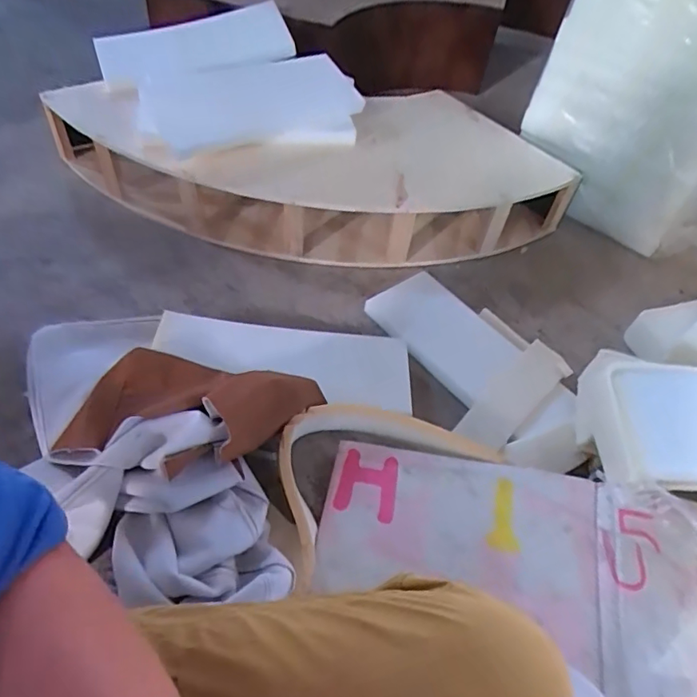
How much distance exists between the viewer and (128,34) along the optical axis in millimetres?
1233

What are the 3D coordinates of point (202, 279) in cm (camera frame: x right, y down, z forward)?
(-28.3, -13.4, 102.2)

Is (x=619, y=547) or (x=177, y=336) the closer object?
(x=619, y=547)

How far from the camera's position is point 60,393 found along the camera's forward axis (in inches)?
31.12

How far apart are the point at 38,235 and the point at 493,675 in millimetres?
1153

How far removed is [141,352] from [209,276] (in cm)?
24.4

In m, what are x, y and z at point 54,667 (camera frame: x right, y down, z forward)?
(-0.131, 0.142, 0.235)

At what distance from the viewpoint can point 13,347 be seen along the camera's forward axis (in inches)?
35.61

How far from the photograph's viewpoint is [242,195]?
3.699 ft

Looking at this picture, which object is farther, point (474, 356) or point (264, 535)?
point (474, 356)

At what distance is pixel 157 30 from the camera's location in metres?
1.15

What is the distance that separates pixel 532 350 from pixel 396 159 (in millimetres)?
520

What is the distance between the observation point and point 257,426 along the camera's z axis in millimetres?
728

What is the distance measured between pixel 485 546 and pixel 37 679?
0.59m

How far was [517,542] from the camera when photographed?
71.5cm

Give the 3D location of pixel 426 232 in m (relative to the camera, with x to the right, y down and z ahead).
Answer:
(0.176, -0.261, 1.191)

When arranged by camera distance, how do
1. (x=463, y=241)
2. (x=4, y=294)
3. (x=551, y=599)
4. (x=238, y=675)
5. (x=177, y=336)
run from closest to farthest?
(x=238, y=675) → (x=551, y=599) → (x=177, y=336) → (x=4, y=294) → (x=463, y=241)

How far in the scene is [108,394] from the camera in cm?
76.5

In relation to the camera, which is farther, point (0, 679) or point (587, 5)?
point (587, 5)

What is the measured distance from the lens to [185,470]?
2.260 feet

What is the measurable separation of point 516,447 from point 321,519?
12.87 inches

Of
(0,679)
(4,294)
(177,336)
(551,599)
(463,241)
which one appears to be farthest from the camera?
(463,241)

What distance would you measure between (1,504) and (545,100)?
1.22 metres
